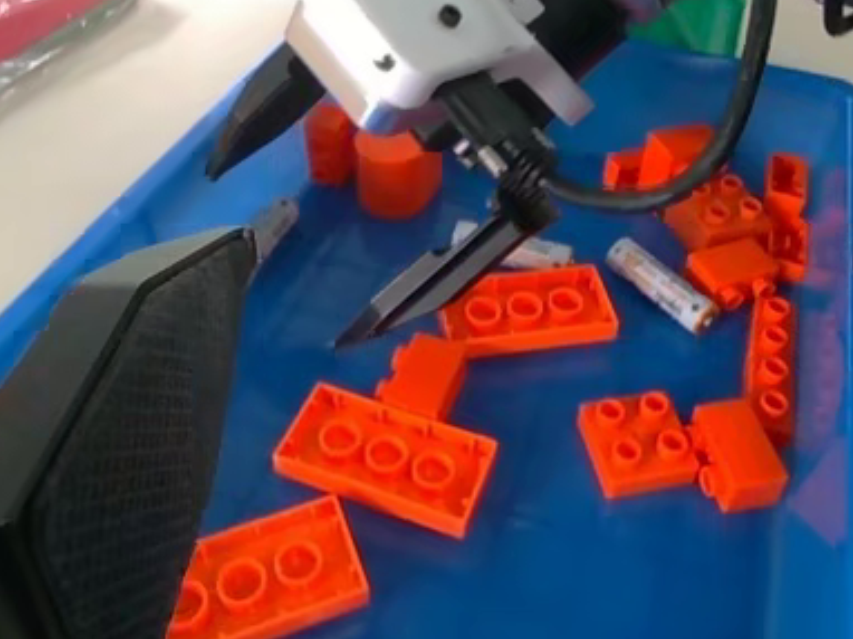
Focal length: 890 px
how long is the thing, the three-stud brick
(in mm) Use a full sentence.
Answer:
The estimated length of the three-stud brick is 57 mm.
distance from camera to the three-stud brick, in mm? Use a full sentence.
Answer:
Seen from the camera, the three-stud brick lies at a depth of 305 mm.
